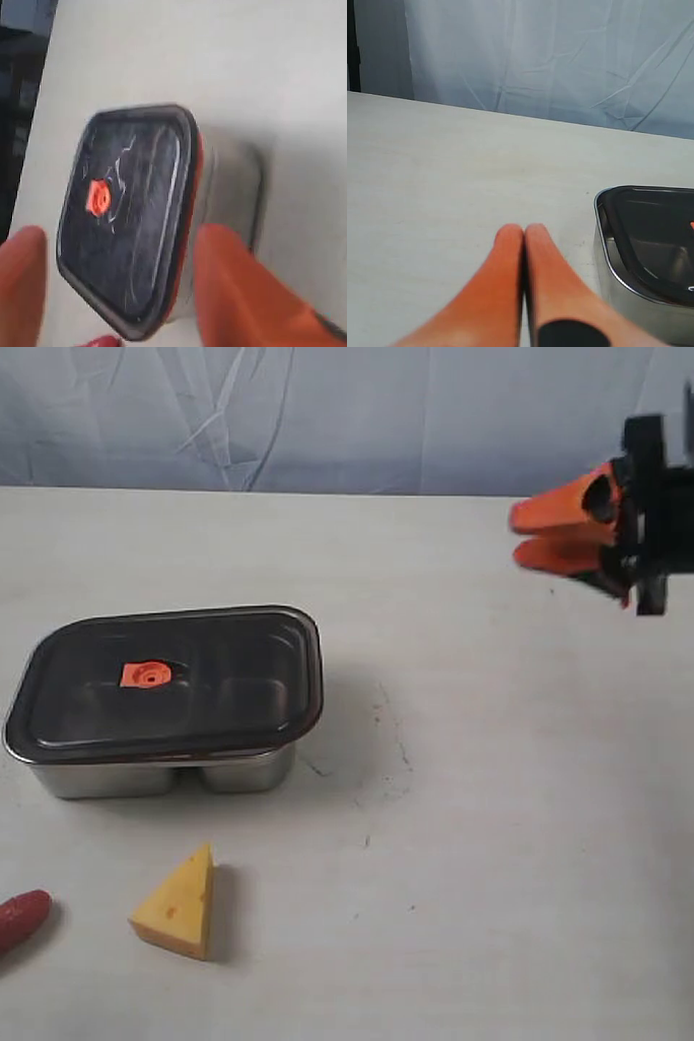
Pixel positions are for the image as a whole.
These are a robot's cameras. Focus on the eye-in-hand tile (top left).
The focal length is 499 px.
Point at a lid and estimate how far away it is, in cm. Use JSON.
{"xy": [138, 159], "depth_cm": 37.1}
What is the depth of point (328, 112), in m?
0.32
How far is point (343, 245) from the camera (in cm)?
28.1
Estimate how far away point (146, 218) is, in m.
0.34
